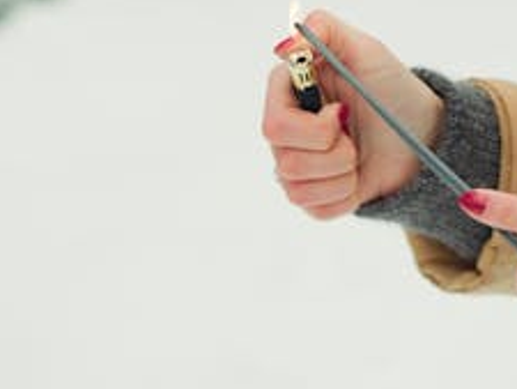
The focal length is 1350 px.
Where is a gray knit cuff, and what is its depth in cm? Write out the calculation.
Pixel: (463, 157)
Edge pixels: (430, 235), (474, 86)
Span in pixels = sqrt((474 - 430)^2 + (235 - 86)^2) = 155 px
Actual span ≈ 8.1 cm
Distance = focal length * actual span / span in pixels = 1350 * 8.1 / 155 = 70.5 cm
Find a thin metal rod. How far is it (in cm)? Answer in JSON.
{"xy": [405, 134], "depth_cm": 58.9}
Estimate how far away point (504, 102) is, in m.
0.708
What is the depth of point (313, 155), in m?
0.664
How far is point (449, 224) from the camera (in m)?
0.715
